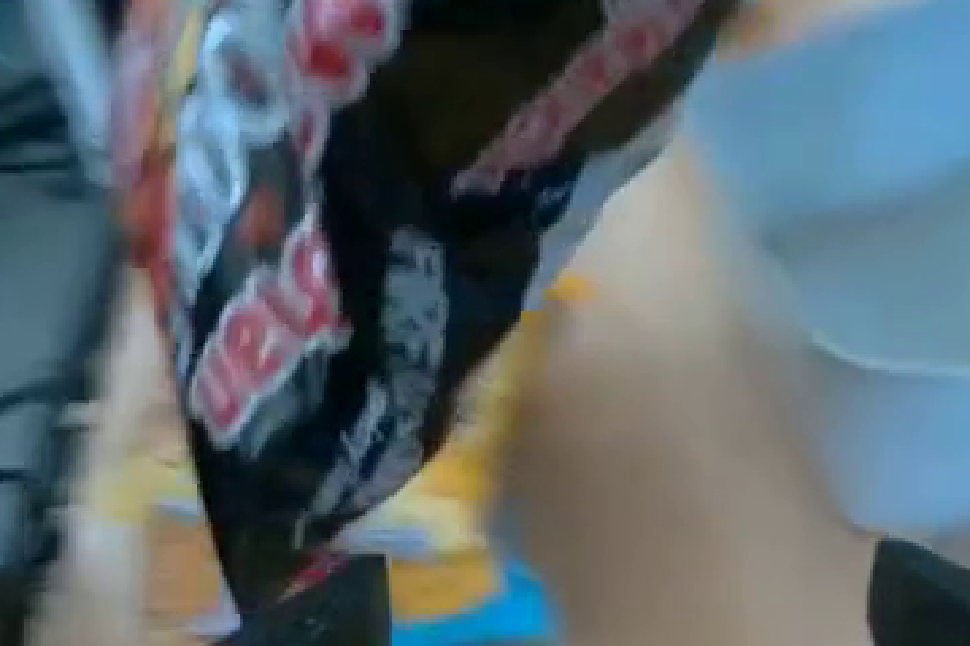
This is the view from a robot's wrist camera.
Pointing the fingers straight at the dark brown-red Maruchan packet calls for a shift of 27 millimetres left and 56 millimetres up.
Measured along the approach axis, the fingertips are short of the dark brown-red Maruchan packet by 11 millimetres.
